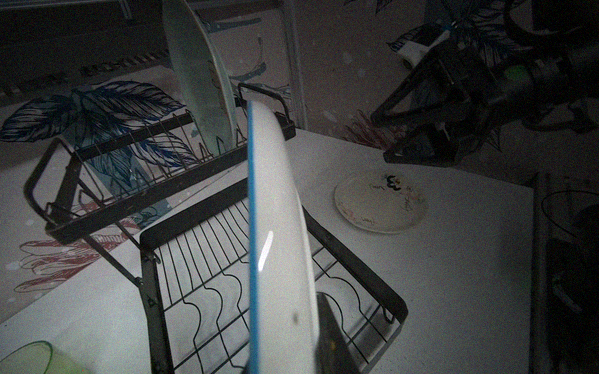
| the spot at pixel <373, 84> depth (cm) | 63.1 |
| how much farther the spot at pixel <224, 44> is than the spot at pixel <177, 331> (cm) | 28.0 |
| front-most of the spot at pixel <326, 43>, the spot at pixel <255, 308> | spot at pixel <255, 308> |
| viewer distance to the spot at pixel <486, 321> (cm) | 29.7 |
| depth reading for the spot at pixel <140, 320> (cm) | 36.2 |
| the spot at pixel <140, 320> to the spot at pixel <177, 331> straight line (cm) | 9.8 |
